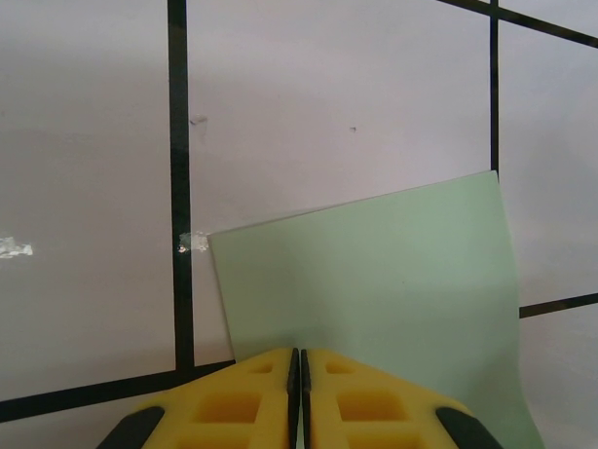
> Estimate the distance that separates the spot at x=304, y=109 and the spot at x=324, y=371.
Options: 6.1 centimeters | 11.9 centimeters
6.1 centimeters
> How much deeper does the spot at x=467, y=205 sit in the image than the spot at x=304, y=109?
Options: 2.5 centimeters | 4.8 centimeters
2.5 centimeters
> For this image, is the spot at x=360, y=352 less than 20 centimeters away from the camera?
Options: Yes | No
Yes
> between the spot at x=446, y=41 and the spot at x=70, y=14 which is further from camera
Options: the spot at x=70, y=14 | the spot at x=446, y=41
the spot at x=446, y=41
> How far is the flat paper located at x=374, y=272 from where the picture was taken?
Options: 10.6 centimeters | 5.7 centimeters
10.6 centimeters
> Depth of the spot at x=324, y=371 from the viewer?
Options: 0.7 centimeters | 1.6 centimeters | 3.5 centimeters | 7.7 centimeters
7.7 centimeters
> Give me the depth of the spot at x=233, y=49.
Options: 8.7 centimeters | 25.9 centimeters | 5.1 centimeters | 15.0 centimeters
8.7 centimeters
